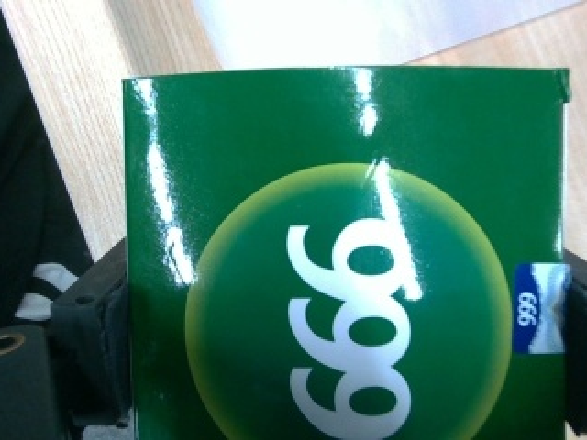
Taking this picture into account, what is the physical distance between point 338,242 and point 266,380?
27 mm

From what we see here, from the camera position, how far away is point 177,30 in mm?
149

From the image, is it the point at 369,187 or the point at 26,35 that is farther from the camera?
the point at 26,35

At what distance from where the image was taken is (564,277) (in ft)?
0.23

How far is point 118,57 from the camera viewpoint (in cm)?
14.8

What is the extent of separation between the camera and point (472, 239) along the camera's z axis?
69 mm

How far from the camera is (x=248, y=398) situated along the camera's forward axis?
71 millimetres

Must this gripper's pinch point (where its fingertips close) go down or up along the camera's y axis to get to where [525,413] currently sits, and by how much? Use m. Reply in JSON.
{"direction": "down", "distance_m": 0.029}

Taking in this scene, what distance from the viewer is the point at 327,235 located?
69 millimetres

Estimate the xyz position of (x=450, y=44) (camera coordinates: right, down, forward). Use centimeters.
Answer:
(6.0, -6.7, 15.2)

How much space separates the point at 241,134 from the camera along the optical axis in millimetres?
69

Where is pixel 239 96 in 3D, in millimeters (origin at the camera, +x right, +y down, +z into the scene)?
(-9, -21, 68)

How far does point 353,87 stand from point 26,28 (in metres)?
0.14

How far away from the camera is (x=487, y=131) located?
0.07 m

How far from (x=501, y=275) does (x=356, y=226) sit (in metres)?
0.03

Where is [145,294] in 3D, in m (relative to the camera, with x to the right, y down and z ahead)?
(-0.027, 0.013, 0.072)

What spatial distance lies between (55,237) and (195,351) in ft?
0.70

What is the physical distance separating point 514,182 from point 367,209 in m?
0.03

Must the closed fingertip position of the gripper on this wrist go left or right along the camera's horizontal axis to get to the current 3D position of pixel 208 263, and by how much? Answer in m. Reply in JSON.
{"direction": "left", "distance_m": 0.024}

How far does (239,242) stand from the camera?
7.0 cm

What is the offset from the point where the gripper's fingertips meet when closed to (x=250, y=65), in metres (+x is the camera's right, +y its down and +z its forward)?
(-0.025, -0.065, 0.037)

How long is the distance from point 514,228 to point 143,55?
0.14 meters

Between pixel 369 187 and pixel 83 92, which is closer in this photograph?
pixel 369 187

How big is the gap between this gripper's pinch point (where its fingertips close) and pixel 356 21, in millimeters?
92
